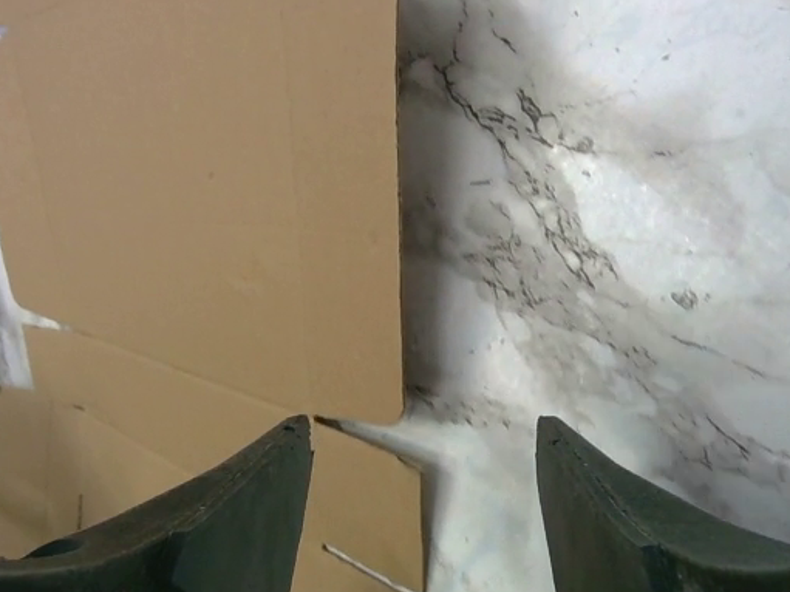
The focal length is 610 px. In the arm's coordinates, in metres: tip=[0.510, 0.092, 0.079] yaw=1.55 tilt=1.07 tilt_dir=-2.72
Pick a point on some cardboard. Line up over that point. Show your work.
Cardboard: pixel (187, 130)
Spot straight below the gripper: (543, 415)
Error right in the image ≈ -0.147 m
Error up in the image ≈ 0.121 m
Image right, in the arm's axes = (cos(yaw), sin(yaw)) = (cos(1.55), sin(1.55)) = (0.021, 1.000)
Image up, in the arm's axes = (-sin(yaw), cos(yaw)) = (-1.000, 0.021)
Move = error right × image right + error up × image up = -0.147 × (0.021, 1.000) + 0.121 × (-1.000, 0.021) = (-0.124, -0.144) m
New position = tip + move = (0.510, 0.092) + (-0.124, -0.144) = (0.386, -0.052) m
Length of the move = √((-0.124)² + (-0.144)²) = 0.190 m
Lined up before moving (within 0.02 m)? 0.190 ≥ 0.02, so no
